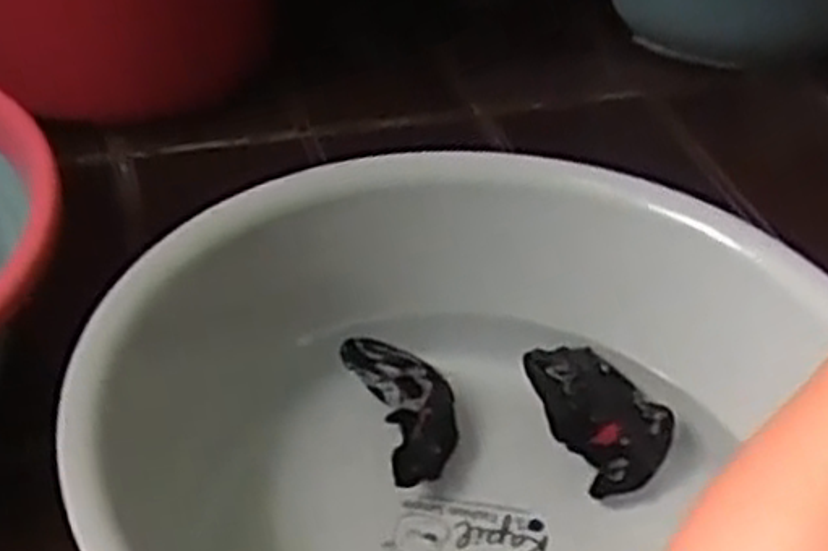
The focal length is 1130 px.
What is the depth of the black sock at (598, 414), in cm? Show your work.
Opposite edges: (535, 349), (628, 494)
Real span: about 9.8 cm
Apparent span = sqrt((628 - 535)^2 + (494 - 349)^2) = 172 px
Depth = focal length * real span / apparent span = 1130 * 9.8 / 172 = 64.4 cm
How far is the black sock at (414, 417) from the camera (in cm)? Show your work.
Opposite edges: (367, 337), (430, 482)
Real span: about 9.0 cm
Apparent span = sqrt((430 - 367)^2 + (482 - 337)^2) = 158 px
Depth = focal length * real span / apparent span = 1130 * 9.0 / 158 = 64.4 cm
